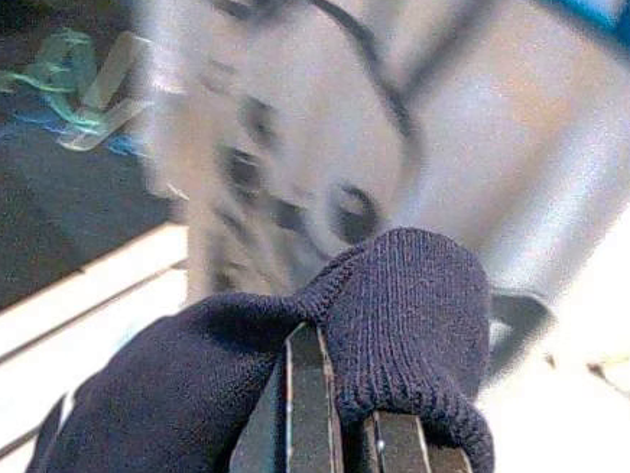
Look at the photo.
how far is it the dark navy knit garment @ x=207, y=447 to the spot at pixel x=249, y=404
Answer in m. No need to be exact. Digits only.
0.01
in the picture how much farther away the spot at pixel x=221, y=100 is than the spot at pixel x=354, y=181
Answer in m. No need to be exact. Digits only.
0.08
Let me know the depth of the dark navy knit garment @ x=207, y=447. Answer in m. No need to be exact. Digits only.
0.10
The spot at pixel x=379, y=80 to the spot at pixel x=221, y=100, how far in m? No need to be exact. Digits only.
0.17
